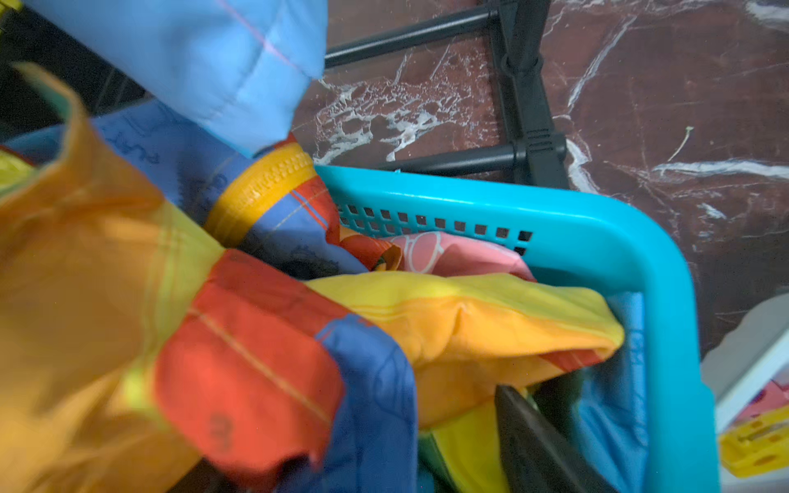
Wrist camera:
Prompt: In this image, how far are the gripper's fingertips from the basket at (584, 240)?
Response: approx. 0.105 m

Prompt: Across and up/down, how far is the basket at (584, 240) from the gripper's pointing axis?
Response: 0.087 m to the right, 0.034 m up

